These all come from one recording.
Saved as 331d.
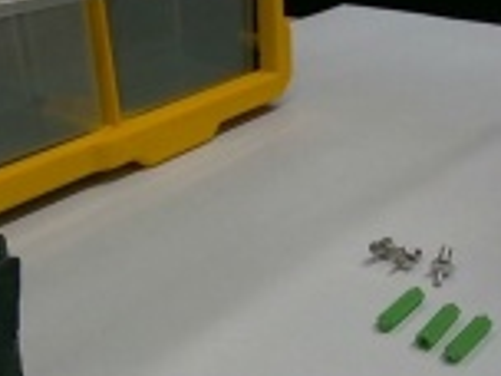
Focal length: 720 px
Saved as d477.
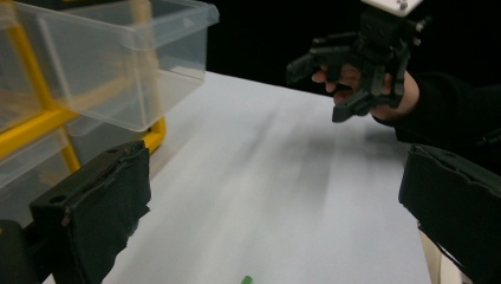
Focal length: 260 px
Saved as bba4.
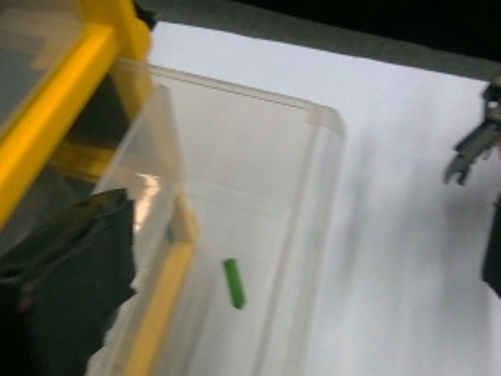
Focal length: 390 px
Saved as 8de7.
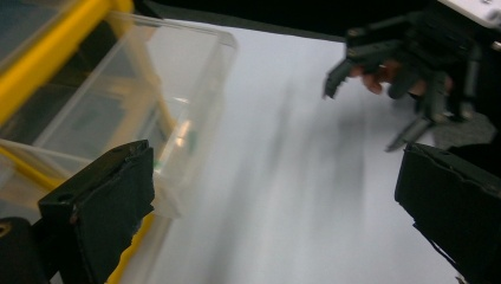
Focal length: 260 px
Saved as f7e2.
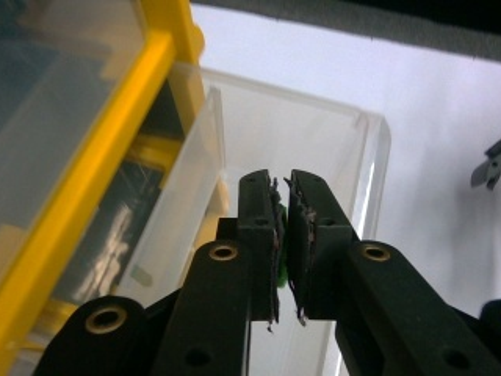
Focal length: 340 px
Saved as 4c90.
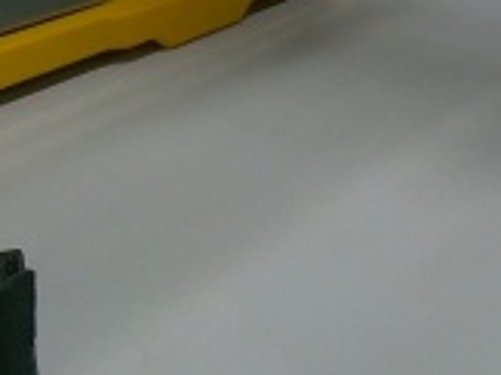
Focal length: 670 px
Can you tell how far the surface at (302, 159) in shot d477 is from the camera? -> Roughly 382 mm from the viewpoint.
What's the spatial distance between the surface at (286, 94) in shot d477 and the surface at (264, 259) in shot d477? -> Somewhere around 383 mm.
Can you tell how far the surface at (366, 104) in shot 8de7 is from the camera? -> Somewhere near 405 mm.
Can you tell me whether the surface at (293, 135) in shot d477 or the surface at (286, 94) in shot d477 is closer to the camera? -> Pretty sure it's the surface at (293, 135) in shot d477.
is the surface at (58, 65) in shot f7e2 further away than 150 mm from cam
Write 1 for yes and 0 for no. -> 0
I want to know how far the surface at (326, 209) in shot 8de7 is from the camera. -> 313 mm, roughly.
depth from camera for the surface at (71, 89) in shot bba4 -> Roughly 142 mm from the viewpoint.
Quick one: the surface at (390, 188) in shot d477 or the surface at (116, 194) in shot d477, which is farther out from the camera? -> The surface at (390, 188) in shot d477, it's more distant.
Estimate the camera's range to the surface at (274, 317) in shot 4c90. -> Looks like 194 mm.
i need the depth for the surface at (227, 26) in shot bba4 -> 1356 mm from the camera.
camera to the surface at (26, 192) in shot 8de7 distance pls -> 156 mm or so.
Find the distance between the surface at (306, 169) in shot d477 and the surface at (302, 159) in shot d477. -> 22 mm
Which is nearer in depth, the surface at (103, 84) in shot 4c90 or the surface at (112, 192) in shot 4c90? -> That would be the surface at (112, 192) in shot 4c90.
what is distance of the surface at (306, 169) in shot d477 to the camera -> Roughly 365 mm.
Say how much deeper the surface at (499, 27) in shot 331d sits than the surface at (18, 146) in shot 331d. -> 317 mm behind.
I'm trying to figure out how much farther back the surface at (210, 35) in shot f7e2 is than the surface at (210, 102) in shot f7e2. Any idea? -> The surface at (210, 35) in shot f7e2 is farther by 294 mm.
